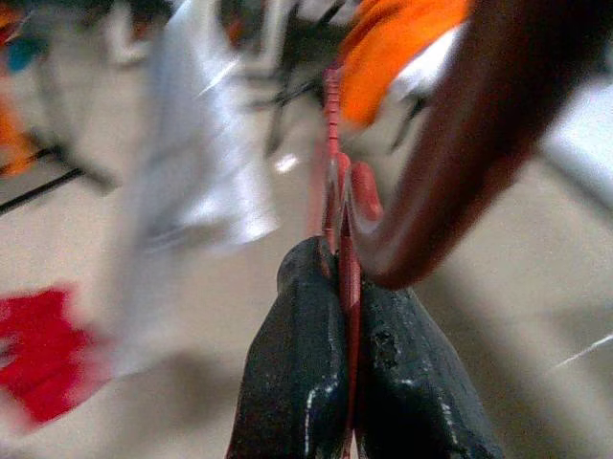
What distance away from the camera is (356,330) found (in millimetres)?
65

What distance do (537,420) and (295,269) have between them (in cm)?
102.2

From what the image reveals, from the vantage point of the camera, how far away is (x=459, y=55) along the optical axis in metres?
0.056

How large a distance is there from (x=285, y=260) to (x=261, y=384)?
3.1 cm

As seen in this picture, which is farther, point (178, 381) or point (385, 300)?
point (178, 381)

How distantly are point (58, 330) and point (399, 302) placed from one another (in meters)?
0.968

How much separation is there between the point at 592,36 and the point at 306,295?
2.13 inches

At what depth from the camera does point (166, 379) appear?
825mm

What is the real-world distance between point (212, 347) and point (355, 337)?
2.847 feet

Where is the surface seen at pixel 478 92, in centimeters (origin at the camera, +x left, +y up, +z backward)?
(-2.4, 1.8, -5.3)

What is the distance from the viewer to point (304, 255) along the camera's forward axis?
0.079 m

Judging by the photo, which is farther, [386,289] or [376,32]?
[376,32]

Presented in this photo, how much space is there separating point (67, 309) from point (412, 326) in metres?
0.988

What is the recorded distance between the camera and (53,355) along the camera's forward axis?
80.5 cm

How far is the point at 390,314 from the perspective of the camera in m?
0.064

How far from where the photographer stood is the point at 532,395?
34.96 inches

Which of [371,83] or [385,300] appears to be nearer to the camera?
[385,300]

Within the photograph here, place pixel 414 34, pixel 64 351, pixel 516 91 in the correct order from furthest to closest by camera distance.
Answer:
pixel 64 351, pixel 414 34, pixel 516 91

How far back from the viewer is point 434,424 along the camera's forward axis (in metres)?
0.054

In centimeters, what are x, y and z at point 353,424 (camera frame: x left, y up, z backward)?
(-0.8, -3.3, -6.5)

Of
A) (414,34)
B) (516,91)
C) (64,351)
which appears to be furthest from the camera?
(64,351)

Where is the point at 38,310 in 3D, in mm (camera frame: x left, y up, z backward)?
(587, -187, -857)

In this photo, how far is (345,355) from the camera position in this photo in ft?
0.197
